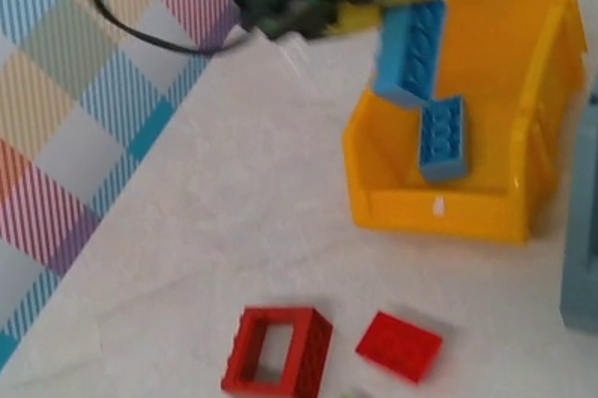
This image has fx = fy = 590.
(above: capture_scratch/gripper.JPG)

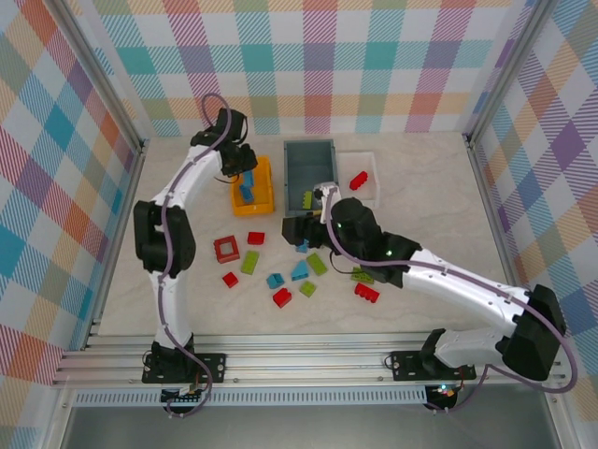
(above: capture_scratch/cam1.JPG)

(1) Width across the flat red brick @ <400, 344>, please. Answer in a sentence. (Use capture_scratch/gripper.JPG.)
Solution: I'd estimate 3.2cm.
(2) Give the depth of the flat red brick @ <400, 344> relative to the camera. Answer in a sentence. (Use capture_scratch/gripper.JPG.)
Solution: I'd say 35.8cm.
